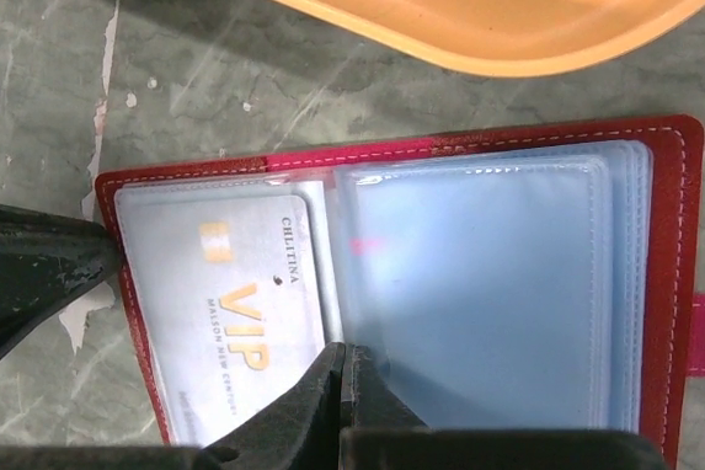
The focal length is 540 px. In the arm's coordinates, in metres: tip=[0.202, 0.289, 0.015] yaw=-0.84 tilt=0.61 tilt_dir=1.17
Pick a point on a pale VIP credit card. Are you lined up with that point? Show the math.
Pale VIP credit card: pixel (230, 308)
Going straight down, the gripper lands at: (355, 349)
Gap right in the image ≈ -0.035 m
Gap up in the image ≈ 0.012 m
Image right, in the arm's axes = (cos(yaw), sin(yaw)) = (cos(-0.84), sin(-0.84)) = (0.667, -0.745)
Image up, in the arm's axes = (-sin(yaw), cos(yaw)) = (0.745, 0.667)
Move = gap right × image right + gap up × image up = -0.035 × (0.667, -0.745) + 0.012 × (0.745, 0.667) = (-0.014, 0.034) m
Goal = tip + move = (0.202, 0.289) + (-0.014, 0.034) = (0.188, 0.323) m
Length of the move = √((-0.014)² + 0.034²) = 0.037 m
Lined up (within 0.02 m)? 0.037 ≥ 0.02, so no
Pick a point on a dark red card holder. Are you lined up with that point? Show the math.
Dark red card holder: pixel (673, 246)
Going straight down, the gripper lands at: (355, 349)
Gap right in the image ≈ 0.078 m
Gap up in the image ≈ 0.036 m
Image right, in the arm's axes = (cos(yaw), sin(yaw)) = (cos(-0.84), sin(-0.84)) = (0.667, -0.745)
Image up, in the arm's axes = (-sin(yaw), cos(yaw)) = (0.745, 0.667)
Move = gap right × image right + gap up × image up = 0.078 × (0.667, -0.745) + 0.036 × (0.745, 0.667) = (0.079, -0.034) m
Goal = tip + move = (0.202, 0.289) + (0.079, -0.034) = (0.281, 0.255) m
Length of the move = √(0.079² + (-0.034)²) = 0.086 m
Lined up (within 0.02 m)? 0.086 ≥ 0.02, so no
